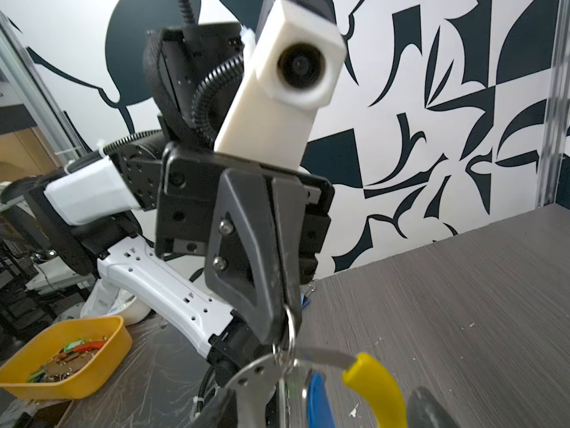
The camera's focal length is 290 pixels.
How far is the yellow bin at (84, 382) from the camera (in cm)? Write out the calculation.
Physical span ≈ 25.6 cm
Opposite edges: (3, 364), (125, 355)
Span in pixels = √((125 - 3)² + (364 - 355)²) = 122 px
Depth = focal length × physical span / span in pixels = 290 × 25.6 / 122 = 60.9 cm
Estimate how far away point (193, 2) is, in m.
0.50
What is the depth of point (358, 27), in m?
0.56
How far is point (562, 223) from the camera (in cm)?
66.1
